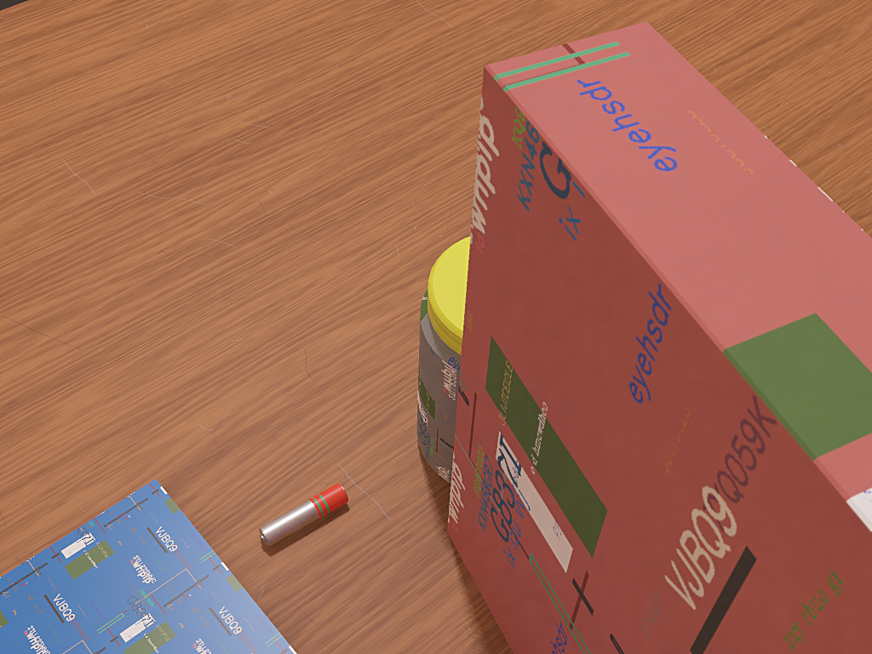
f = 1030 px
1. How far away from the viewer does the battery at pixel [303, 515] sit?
The depth is 492 mm.
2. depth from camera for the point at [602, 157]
Around 268 mm.
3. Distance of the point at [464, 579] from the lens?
Depth: 484 mm.
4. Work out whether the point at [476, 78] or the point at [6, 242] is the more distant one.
the point at [476, 78]
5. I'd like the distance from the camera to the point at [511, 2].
Depth: 793 mm.
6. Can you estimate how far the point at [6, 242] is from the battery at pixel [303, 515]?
268 mm
